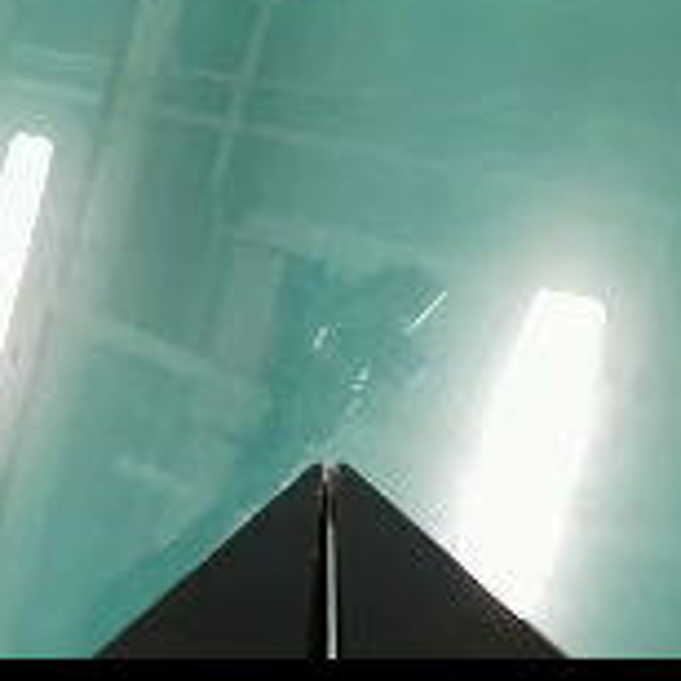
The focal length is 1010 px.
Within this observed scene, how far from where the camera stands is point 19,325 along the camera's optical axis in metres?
0.608

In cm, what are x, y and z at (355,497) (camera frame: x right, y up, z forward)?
(0.2, -2.3, 15.0)

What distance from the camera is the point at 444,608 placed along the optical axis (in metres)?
0.114

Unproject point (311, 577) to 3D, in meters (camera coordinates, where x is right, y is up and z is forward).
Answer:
(-0.004, -0.031, 0.134)

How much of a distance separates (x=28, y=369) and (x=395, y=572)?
516 millimetres

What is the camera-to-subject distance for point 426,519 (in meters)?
0.467

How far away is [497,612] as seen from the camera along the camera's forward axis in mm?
113

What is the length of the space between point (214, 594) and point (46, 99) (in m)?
0.555

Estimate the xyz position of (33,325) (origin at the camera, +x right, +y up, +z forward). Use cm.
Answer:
(-18.6, 0.9, 60.2)

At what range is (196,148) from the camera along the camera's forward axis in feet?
1.819

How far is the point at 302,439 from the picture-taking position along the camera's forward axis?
0.503 m

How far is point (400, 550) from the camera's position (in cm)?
13.0

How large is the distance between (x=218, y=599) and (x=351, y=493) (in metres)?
0.040

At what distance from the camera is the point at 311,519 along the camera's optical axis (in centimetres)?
14.2

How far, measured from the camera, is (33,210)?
0.611 m
